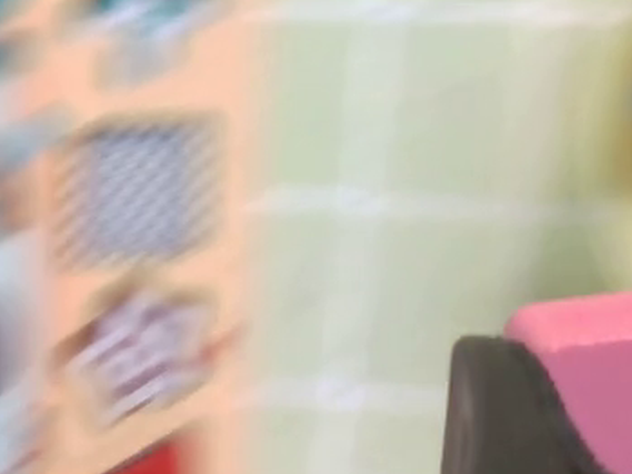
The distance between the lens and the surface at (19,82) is 27.9 centimeters.
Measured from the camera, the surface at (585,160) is 27.0 centimeters away.
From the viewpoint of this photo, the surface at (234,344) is 27.8 centimeters away.
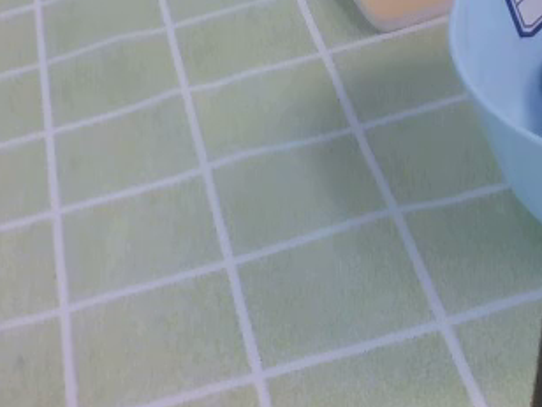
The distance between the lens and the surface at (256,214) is 31.3 centimeters.
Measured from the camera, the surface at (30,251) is 32.1 centimeters away.
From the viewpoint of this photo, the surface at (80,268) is 31.2 centimeters away.
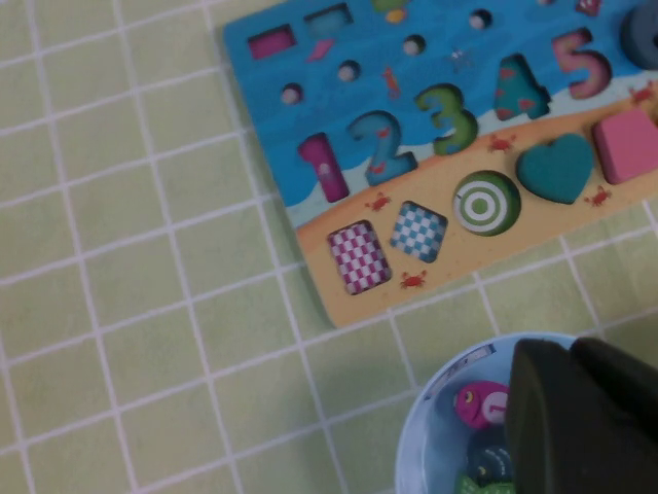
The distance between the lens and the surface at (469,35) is 35.0 centimeters.
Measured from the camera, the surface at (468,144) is 33.7 centimeters away.
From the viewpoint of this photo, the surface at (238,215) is 33.7 centimeters away.
